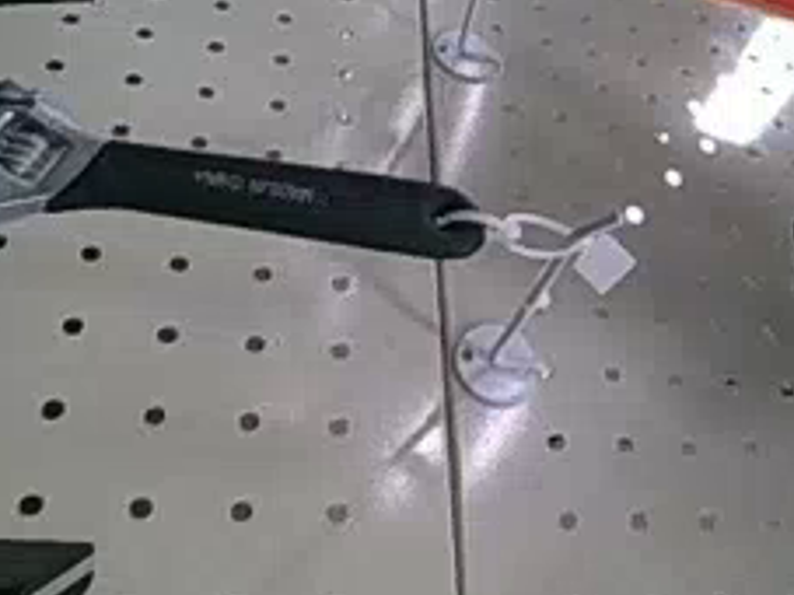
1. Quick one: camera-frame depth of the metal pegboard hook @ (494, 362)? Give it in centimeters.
Around 28.4 cm.
